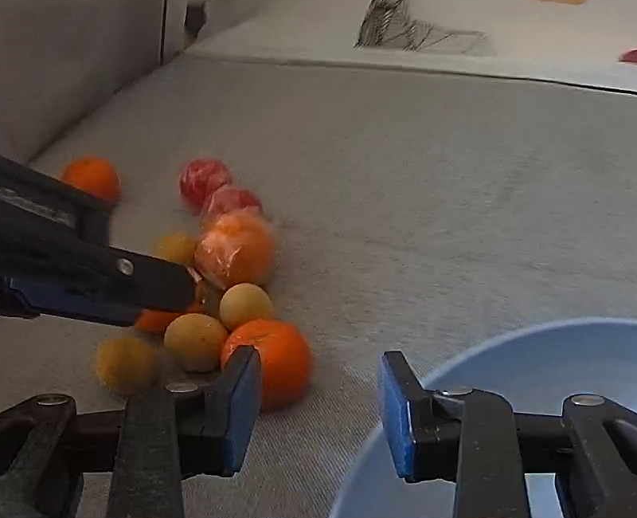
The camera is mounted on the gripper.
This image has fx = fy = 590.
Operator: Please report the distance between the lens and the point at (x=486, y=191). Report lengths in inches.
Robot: about 13.6 inches
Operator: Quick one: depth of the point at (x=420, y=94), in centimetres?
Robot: about 44.0 centimetres
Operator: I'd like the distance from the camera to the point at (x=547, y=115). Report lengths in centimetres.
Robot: about 40.0 centimetres
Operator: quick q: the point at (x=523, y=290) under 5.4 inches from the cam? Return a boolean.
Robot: false
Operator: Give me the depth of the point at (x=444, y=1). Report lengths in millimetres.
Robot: about 515 millimetres
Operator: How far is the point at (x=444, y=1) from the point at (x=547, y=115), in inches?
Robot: about 7.3 inches
